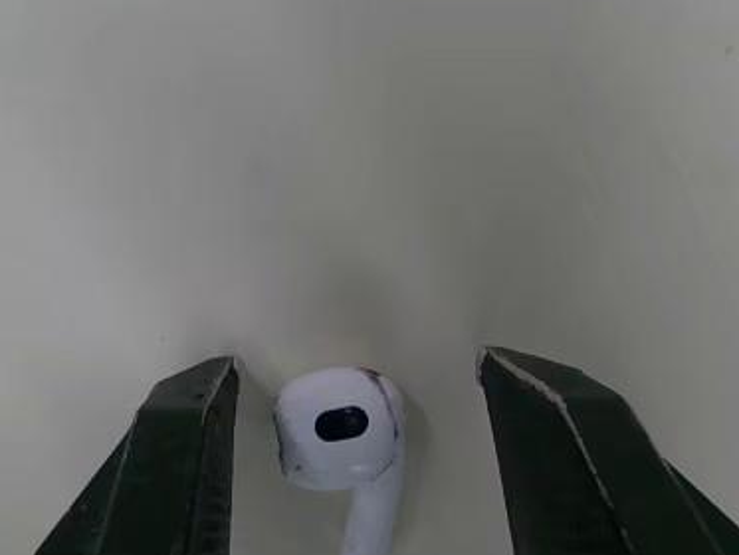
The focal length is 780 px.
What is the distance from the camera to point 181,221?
0.099m

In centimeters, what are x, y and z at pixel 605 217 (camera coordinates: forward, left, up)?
(10.5, -3.1, 0.8)

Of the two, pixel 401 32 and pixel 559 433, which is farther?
pixel 401 32

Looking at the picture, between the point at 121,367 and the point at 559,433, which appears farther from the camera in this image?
the point at 121,367

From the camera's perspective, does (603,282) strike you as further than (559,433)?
Yes

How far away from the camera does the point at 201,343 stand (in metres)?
0.103

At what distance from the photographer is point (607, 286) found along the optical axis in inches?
4.21

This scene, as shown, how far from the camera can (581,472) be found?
0.228 feet

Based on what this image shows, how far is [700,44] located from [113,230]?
0.258 feet

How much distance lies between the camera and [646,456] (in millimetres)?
72

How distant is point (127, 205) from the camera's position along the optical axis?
0.097 m

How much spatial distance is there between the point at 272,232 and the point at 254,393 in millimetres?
22

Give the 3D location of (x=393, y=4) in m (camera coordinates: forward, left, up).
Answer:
(0.096, -0.003, 0.033)

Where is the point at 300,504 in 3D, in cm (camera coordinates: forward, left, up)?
(10.7, 1.0, -3.2)

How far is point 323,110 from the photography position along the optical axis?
0.098 metres

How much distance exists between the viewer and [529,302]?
0.106 m

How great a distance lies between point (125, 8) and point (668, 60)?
0.224 feet

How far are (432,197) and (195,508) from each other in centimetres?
5.2

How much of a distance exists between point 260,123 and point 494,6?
3.2 cm

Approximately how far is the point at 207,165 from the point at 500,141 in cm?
3.8

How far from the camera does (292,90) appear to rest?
97 millimetres
